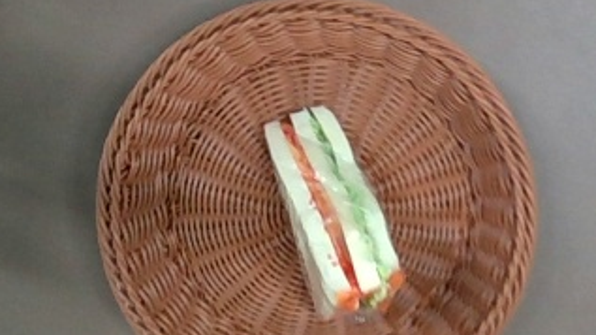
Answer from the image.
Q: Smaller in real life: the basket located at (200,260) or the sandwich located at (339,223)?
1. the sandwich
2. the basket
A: 1. the sandwich
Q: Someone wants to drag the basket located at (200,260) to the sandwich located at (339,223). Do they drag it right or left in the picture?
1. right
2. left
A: 1. right
